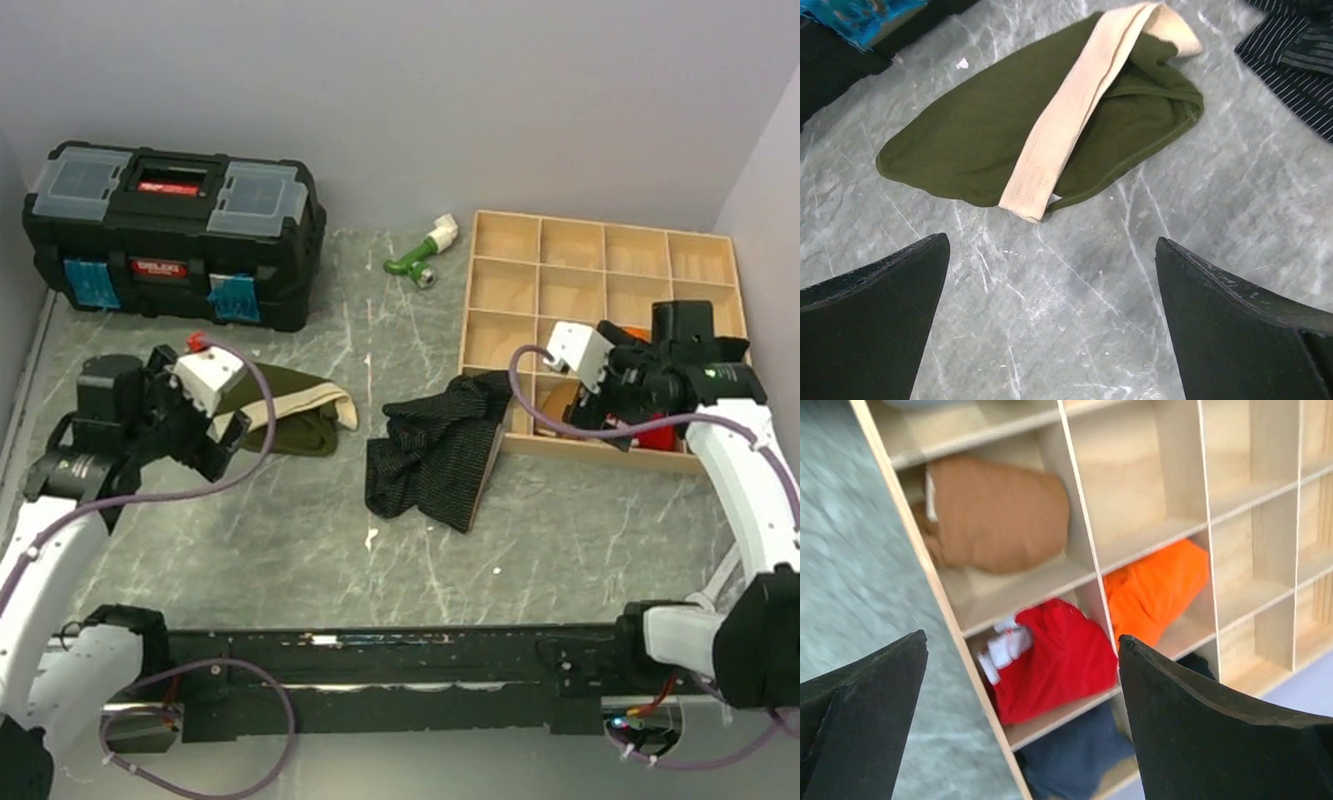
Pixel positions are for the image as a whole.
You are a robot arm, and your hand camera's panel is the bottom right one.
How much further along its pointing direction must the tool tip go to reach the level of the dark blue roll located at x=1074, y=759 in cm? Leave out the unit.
1.5
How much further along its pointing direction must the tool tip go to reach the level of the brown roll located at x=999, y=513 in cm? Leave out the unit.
10.8
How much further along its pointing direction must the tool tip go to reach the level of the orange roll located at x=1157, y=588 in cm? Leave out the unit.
11.8
